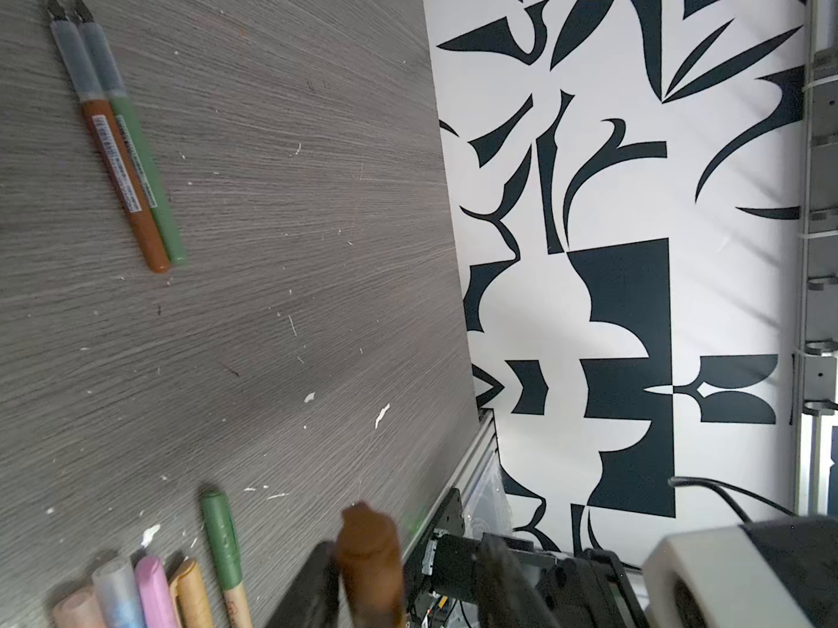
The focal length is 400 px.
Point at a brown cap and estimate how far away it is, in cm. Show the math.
Location: (366, 542)
Opposite edges: (346, 594), (403, 587)
Span in pixels = sqrt((403 - 346)^2 + (594 - 587)^2) = 57 px
Real span: about 1.2 cm
Distance from the camera = focal length * real span / span in pixels = 400 * 1.2 / 57 = 8.4 cm
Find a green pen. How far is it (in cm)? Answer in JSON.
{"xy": [90, 31], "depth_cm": 19.0}
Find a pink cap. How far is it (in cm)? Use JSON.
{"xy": [157, 601], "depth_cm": 20.2}
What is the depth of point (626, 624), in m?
0.152
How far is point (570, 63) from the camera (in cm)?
55.7
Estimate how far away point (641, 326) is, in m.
0.600
